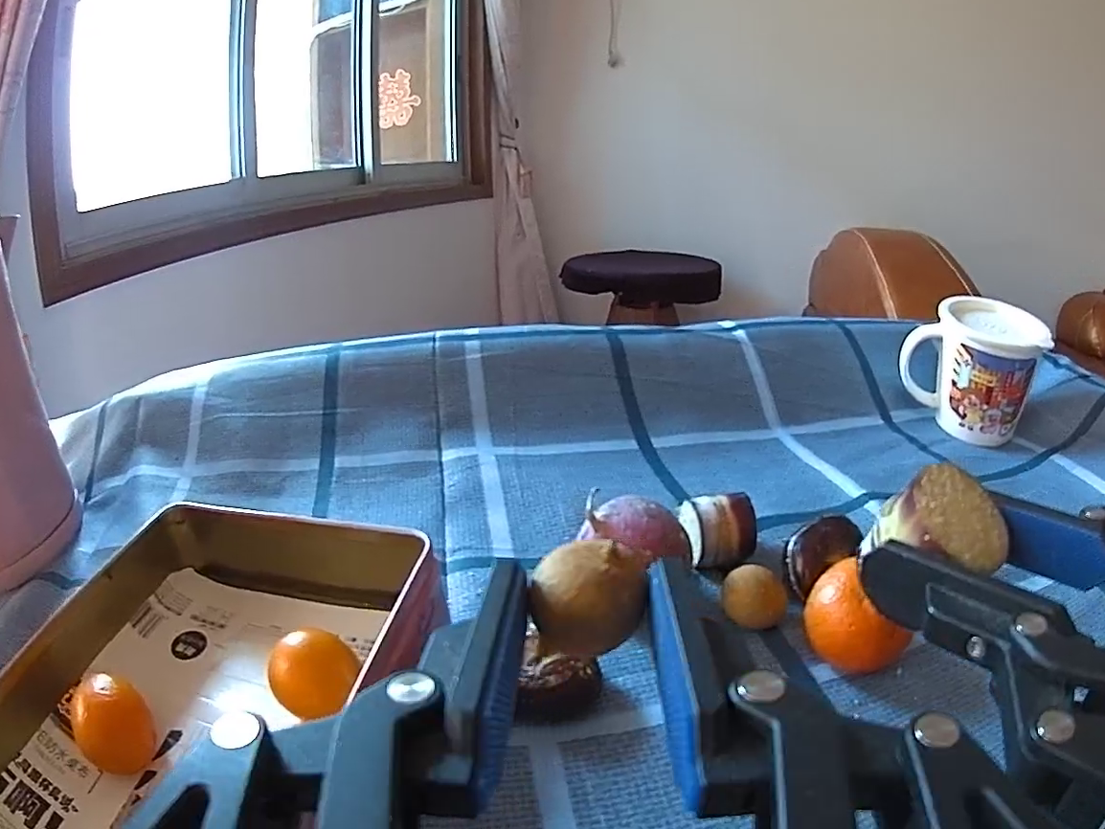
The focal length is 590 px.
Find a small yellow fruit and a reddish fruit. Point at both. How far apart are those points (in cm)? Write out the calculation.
Small yellow fruit: pixel (754, 594), depth: about 23.2 cm
Reddish fruit: pixel (637, 526), depth: about 23.2 cm
Offset in the image plane: about 5.9 cm
Depth offset = 23.2 - 23.2 = 0.0 cm
Total distance = sqrt(offset in the image plane^2 + depth offset^2) = sqrt(5.9^2 + 0.0^2) = 5.9 cm
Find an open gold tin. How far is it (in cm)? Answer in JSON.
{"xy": [297, 526], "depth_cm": 22.9}
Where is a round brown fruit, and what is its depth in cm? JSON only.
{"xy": [587, 610], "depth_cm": 11.2}
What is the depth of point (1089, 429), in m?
0.349
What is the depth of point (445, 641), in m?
0.092
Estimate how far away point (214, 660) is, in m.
0.203
